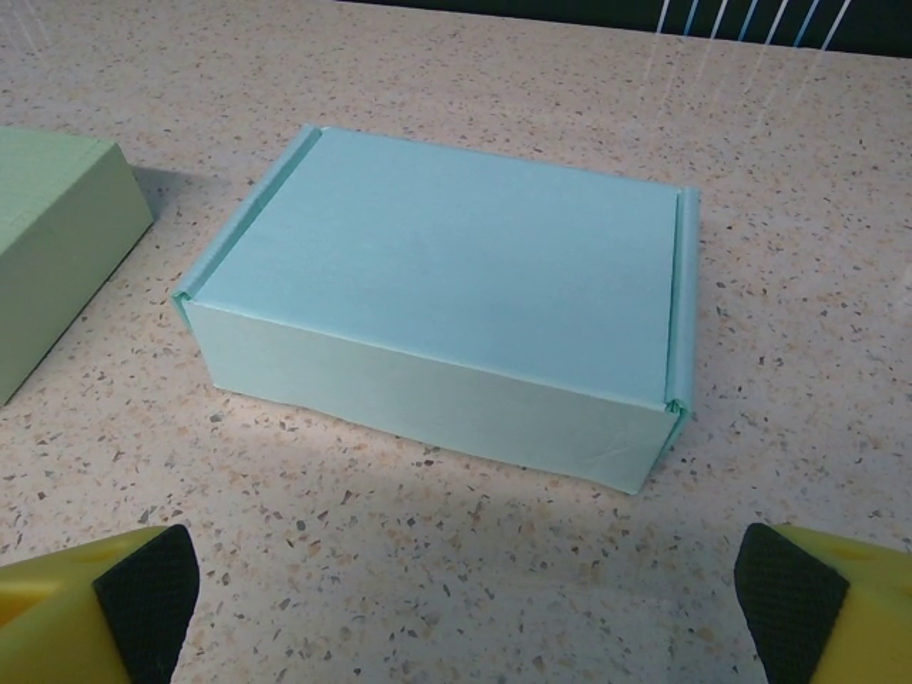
(1) lateral delta fingertips to the closed blue box at (441, 299)
Report lengths in m. Digits only. Count right as positive.
Solution: -0.007
(2) How far in the gripper's pointing direction does the closed blue box at (441, 299) lie beyond the fingertips in m? Digits only.
Solution: 0.088
(3) Tell me whether the closed blue box at (441, 299) is above or below the gripper axis in the wrist view, and how far. Report lengths in m. Digits only. Positive means up.
Solution: +0.011
